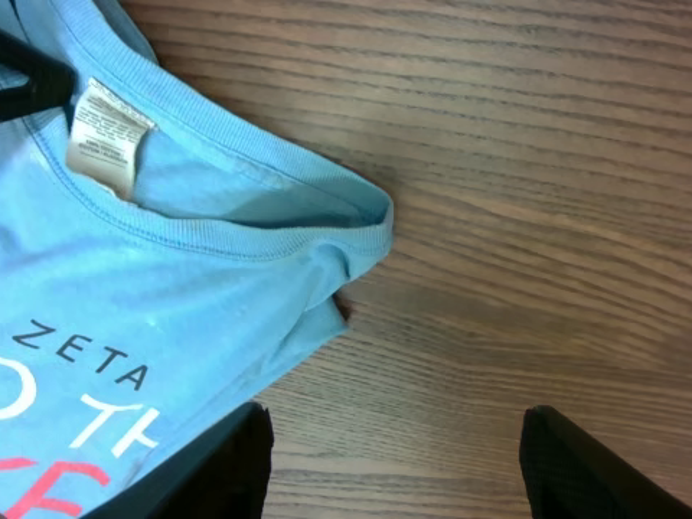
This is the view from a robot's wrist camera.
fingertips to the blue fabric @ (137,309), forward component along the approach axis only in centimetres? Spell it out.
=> Fourteen centimetres.
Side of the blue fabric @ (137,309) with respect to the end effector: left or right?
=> Left.
